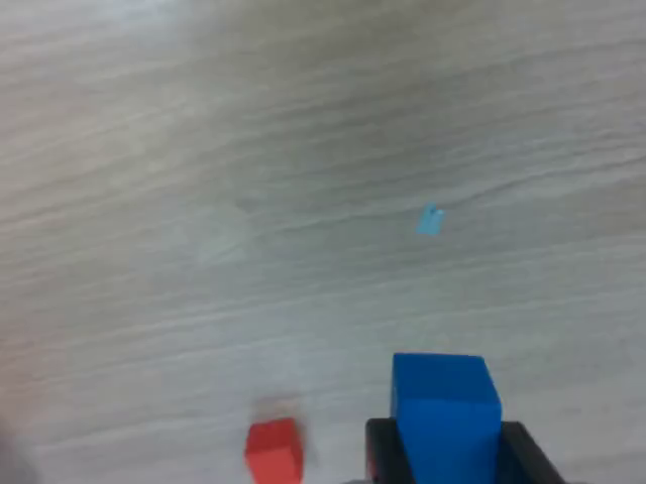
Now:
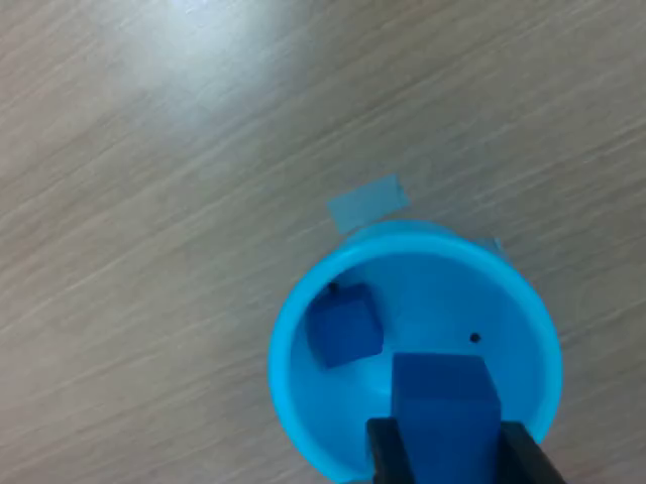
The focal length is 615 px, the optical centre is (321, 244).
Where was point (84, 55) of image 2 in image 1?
out of view
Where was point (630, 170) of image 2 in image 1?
out of view
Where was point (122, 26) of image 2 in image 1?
out of view
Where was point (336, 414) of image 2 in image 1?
out of view
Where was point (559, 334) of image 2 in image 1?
out of view
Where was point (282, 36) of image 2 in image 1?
out of view
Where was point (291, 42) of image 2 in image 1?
out of view
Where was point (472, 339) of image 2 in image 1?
out of view
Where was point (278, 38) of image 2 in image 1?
out of view
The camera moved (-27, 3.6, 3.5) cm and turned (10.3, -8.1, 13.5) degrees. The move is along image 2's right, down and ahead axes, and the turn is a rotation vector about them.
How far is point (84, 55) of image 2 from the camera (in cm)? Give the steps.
Match in image 1: out of view, so can't triangulate
Depth by eye ≈ 27.0 cm
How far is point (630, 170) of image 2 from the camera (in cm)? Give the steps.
Match in image 1: out of view, so can't triangulate
Depth by eye ≈ 26.1 cm
